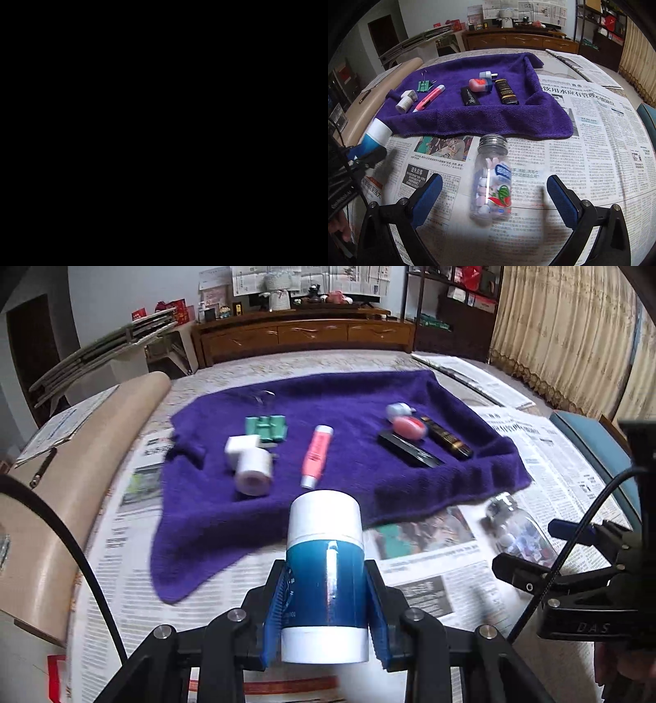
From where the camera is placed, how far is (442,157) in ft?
0.503

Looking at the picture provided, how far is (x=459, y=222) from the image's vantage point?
0.352ft

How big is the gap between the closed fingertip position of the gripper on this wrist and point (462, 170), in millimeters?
41

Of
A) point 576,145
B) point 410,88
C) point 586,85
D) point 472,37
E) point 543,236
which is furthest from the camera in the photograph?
point 472,37

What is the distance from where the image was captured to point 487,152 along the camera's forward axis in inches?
4.64

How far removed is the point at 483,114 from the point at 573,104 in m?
0.164

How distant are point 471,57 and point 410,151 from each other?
259mm

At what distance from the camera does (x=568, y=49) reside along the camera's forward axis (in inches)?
52.73

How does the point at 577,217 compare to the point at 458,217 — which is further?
the point at 458,217

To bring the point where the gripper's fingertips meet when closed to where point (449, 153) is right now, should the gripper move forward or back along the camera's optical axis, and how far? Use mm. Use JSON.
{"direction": "forward", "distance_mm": 27}

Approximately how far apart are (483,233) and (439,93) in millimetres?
252

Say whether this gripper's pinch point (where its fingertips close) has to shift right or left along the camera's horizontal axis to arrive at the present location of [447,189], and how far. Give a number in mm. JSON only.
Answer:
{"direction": "left", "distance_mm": 54}

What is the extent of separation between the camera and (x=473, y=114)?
0.146 metres

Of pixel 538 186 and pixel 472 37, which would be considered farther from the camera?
pixel 472 37

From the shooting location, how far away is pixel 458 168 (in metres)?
0.143

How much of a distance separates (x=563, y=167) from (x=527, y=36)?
2031 millimetres

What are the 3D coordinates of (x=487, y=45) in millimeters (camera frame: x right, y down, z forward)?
(-105, -1482, 1578)

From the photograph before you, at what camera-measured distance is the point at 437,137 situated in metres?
0.173

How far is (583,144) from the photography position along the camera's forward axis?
14.4 centimetres

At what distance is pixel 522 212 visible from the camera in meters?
0.110

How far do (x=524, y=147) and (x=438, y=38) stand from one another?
1.764 meters

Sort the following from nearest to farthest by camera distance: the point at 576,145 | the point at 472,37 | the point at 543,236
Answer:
the point at 543,236, the point at 576,145, the point at 472,37

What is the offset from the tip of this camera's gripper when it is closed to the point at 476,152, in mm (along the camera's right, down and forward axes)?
(-23, -21, 24)

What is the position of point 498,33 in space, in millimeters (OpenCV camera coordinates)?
(65, -1590, 1389)

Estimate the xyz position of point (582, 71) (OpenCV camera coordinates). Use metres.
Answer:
(0.252, -0.195, 0.256)

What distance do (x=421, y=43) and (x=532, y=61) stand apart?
1.263m

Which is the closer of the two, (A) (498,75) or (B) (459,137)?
(B) (459,137)
